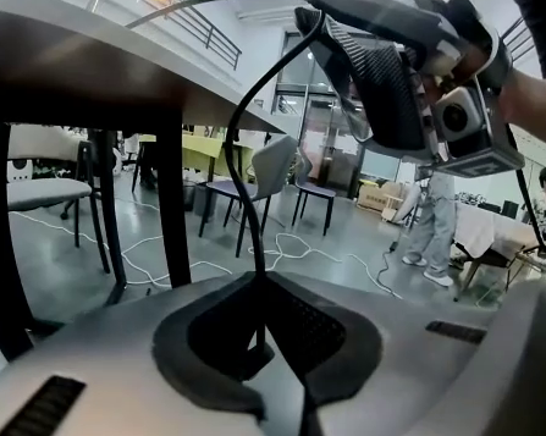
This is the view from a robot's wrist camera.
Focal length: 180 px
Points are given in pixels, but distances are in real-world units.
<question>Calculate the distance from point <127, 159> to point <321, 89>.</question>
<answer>Somewhere around 4.69 m.</answer>
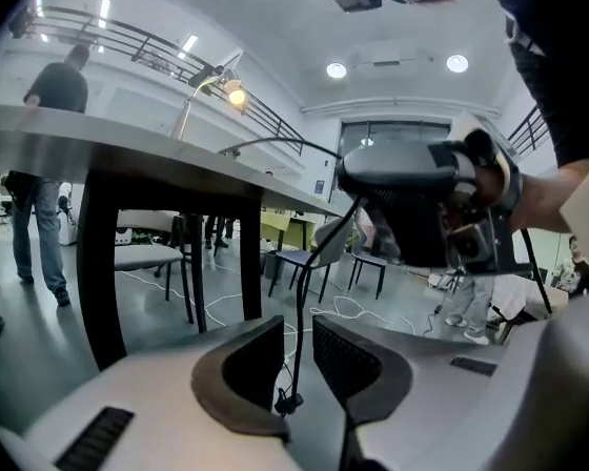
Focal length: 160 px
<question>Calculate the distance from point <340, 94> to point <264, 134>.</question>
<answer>Somewhere around 3.12 m.</answer>
